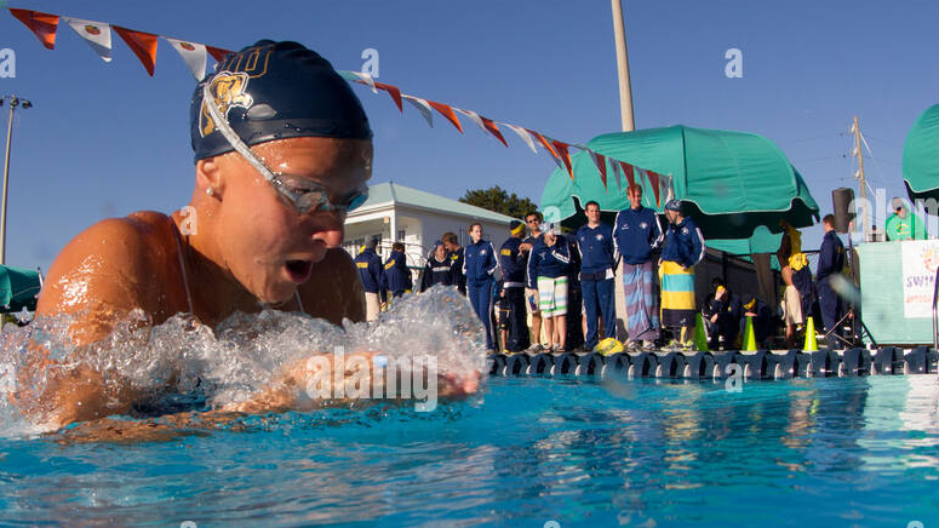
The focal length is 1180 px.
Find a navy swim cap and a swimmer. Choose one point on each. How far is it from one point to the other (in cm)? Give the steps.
Navy swim cap: pixel (276, 98), depth ≈ 137.9 cm
Swimmer: pixel (229, 234), depth ≈ 143.5 cm
Difference in the image plane ≈ 16.2 cm
Depth difference = 143.5 - 137.9 = 5.6 cm
Total distance = √(difference in the image plane² + depth difference²) = √(16.2² + 5.6²) = 17.1 cm
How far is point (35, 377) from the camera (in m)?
1.33
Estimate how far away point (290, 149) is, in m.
1.35
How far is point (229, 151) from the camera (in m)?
1.40
